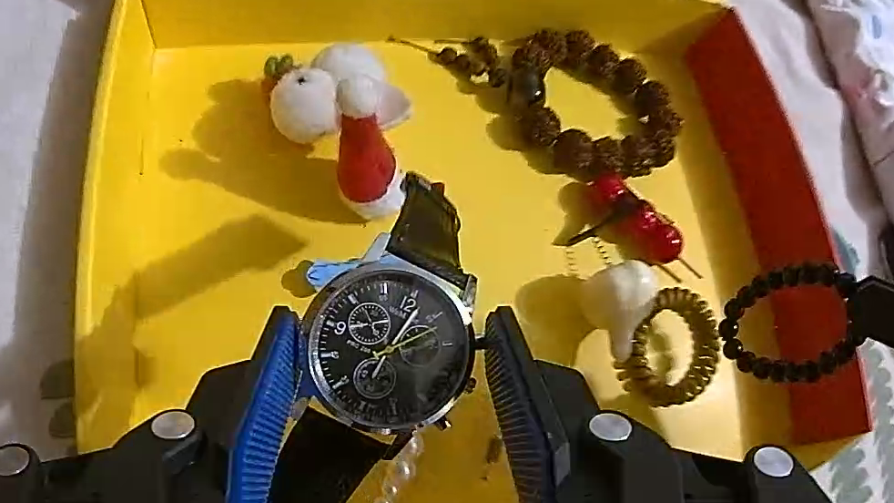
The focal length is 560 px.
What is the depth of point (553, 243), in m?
0.246
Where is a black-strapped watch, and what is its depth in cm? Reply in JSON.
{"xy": [388, 344], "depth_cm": 11.3}
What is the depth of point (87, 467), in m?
0.069
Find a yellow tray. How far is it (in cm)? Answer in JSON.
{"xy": [206, 217], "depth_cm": 22.8}
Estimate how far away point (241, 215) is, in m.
0.231
